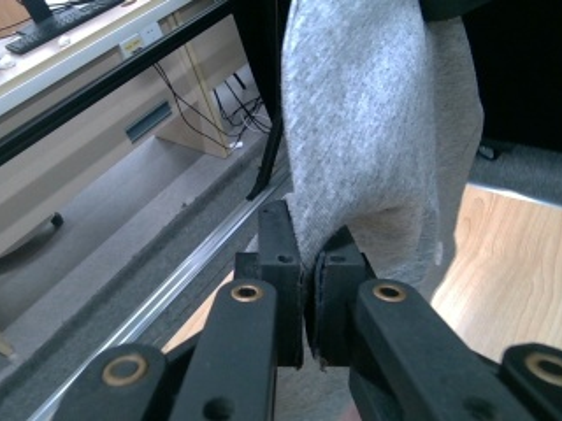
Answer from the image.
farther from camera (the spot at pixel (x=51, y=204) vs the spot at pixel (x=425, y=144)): spot at pixel (x=51, y=204)
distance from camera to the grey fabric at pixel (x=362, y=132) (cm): 10
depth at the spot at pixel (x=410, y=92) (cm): 11
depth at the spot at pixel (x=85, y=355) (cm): 120
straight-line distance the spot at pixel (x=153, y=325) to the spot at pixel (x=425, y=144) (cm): 125
